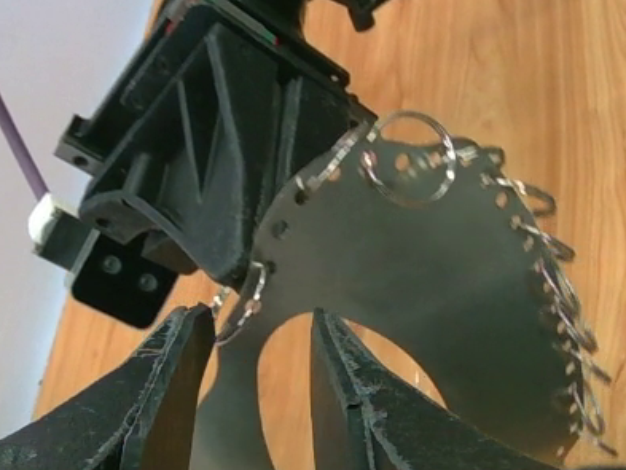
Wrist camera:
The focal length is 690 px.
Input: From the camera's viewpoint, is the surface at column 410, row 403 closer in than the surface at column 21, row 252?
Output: Yep
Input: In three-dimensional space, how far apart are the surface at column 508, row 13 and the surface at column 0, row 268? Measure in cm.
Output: 59.9
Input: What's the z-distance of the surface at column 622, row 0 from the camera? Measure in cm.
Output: 46.8
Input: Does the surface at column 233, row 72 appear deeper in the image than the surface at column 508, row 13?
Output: Nope
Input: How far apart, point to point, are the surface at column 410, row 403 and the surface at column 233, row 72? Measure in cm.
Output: 12.4
